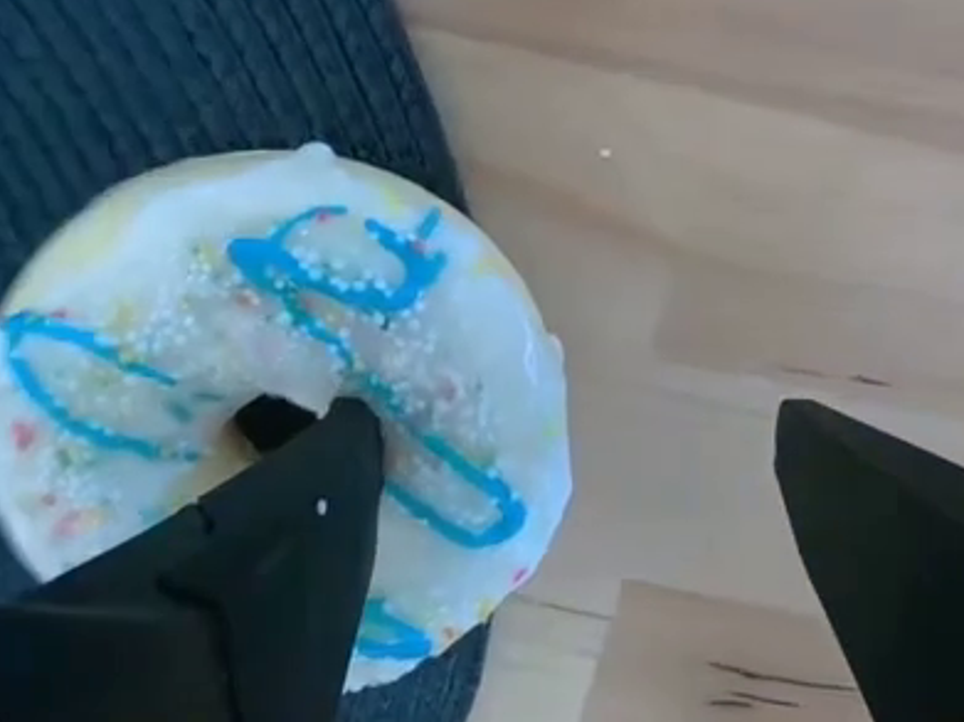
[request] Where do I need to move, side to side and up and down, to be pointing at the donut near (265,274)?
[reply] 3.9 cm left and 2.5 cm up, then it's aligned.
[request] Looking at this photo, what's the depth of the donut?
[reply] Estimated at 9.4 cm.
